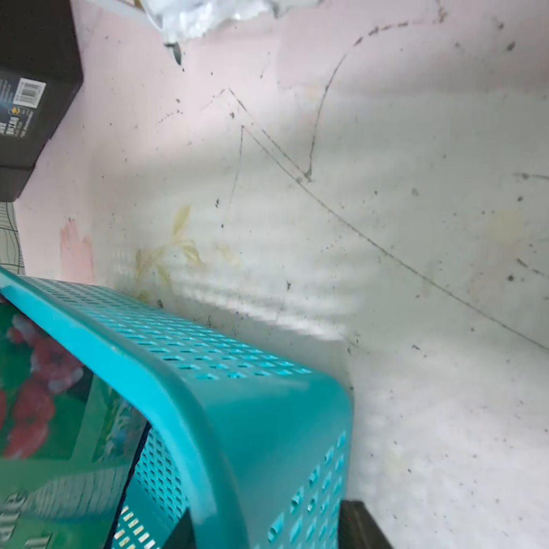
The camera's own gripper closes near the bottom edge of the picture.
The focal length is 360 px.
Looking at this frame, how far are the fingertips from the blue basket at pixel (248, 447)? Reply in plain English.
About 0.020 metres.
